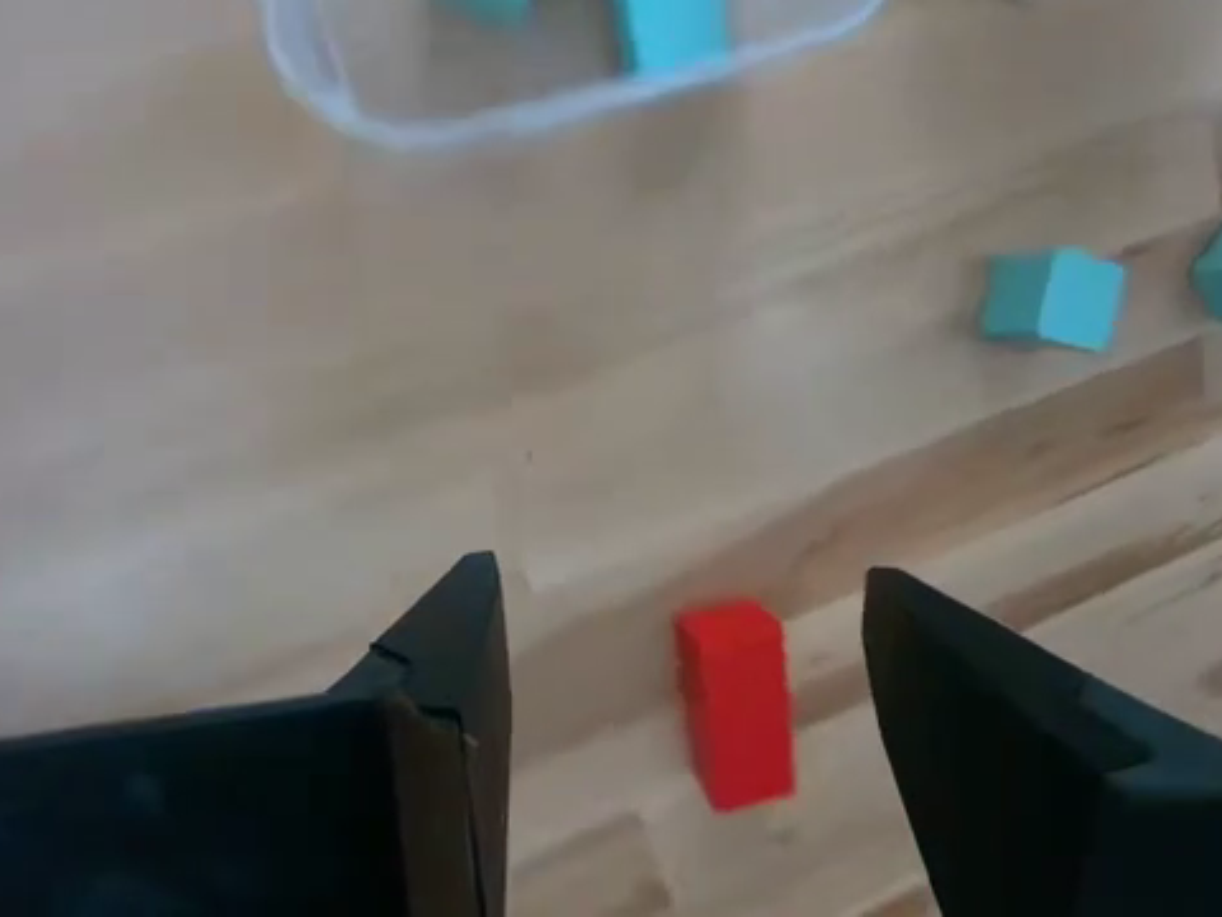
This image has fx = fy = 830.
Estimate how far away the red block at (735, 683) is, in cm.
27.3
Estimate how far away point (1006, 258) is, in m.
0.29
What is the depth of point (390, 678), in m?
0.07
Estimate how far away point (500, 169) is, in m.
0.24
